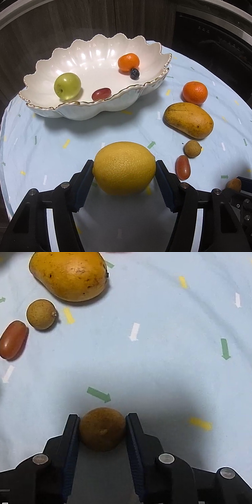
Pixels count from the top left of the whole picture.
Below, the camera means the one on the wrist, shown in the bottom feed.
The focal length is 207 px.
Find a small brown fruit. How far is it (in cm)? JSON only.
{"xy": [102, 428], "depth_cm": 10.2}
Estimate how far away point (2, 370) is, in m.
0.144
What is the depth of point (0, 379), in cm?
14.2
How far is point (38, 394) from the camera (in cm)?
13.6
